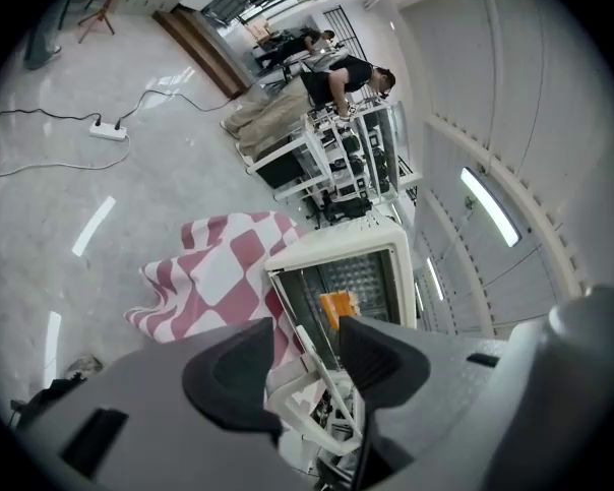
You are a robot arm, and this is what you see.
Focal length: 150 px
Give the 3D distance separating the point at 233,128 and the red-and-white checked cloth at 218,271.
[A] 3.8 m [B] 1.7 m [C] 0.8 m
B
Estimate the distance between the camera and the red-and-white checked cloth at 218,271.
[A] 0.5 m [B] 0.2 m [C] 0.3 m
B
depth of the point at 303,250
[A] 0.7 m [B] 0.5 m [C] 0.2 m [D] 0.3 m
D
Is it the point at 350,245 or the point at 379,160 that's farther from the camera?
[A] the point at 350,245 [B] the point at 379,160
B
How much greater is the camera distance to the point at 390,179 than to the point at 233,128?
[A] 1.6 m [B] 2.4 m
A
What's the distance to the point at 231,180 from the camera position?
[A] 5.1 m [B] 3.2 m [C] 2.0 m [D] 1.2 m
D
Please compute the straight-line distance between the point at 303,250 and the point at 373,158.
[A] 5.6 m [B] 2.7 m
B
